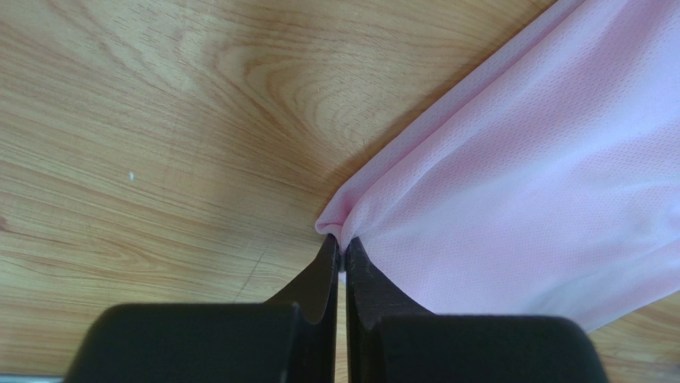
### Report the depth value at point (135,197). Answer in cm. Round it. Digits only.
12

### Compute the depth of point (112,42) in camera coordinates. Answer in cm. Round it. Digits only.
9

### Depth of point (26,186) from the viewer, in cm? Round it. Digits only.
11

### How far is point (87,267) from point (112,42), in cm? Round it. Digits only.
9

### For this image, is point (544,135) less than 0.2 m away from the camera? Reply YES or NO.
YES

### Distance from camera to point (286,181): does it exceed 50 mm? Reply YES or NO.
YES

